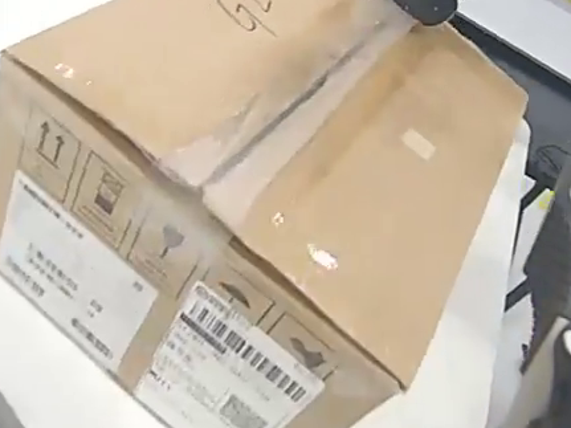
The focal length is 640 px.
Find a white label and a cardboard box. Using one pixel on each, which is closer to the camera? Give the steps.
White label: pixel (221, 382), depth ~ 32.3 cm
Cardboard box: pixel (245, 241), depth ~ 26.9 cm
Comparison: 26.9 < 32.3
Closer to the camera: cardboard box
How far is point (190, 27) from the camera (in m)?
0.360
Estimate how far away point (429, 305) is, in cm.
29.2
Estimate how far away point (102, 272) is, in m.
0.334
